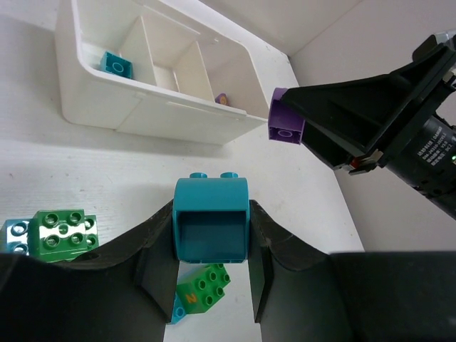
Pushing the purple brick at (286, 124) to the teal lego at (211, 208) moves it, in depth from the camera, closer
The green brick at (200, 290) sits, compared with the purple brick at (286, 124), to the left in the photo.
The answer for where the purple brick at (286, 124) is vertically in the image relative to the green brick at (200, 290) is up.
